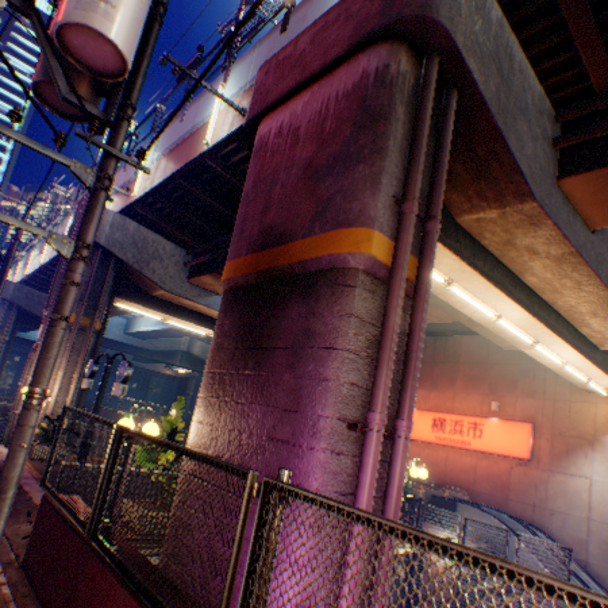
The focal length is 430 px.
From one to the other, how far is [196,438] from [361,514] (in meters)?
4.91

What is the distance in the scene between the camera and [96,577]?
3.87m

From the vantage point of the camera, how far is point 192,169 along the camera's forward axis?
538 inches

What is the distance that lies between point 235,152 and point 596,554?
19.0 meters

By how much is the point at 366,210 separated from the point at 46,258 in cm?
2667

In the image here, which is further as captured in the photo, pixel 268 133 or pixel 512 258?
pixel 512 258

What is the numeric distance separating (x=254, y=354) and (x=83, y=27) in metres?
4.19

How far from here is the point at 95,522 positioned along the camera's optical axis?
13.6ft

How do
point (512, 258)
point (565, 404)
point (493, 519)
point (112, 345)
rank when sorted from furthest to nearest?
point (112, 345)
point (565, 404)
point (493, 519)
point (512, 258)

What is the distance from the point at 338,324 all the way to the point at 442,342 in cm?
1987

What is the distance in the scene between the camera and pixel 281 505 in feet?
8.92

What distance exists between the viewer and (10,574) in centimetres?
522

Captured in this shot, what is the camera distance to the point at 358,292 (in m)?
5.29

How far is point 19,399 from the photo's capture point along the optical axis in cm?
1551

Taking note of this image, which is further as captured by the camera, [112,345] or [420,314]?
[112,345]

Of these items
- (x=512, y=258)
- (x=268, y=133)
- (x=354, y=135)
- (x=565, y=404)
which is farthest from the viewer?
(x=565, y=404)

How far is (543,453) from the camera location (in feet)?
60.4

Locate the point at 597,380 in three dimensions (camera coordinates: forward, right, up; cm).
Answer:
(1580, 1043, -278)

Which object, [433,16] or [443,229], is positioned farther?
[443,229]

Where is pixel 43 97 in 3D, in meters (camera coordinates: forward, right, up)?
(5.84, -3.49, 2.73)

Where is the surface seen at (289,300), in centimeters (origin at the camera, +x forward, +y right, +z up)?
(588, -21, 3)

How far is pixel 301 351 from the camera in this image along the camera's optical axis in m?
5.35

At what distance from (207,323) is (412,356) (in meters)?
16.3
